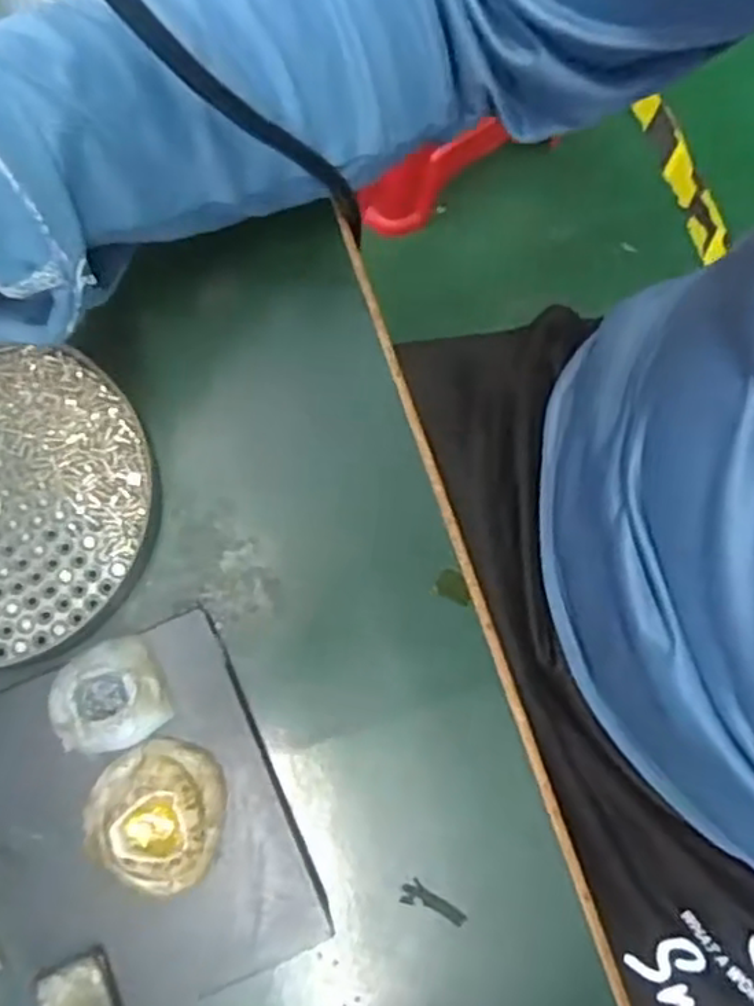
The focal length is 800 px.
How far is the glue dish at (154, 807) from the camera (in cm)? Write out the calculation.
Edges: (155, 737), (155, 895)
Real size ≈ 4.6 cm
Size in the image = 895 - 737 = 158 px
Depth = focal length · real size / size in the image = 800 · 4.6 / 158 = 23.3 cm
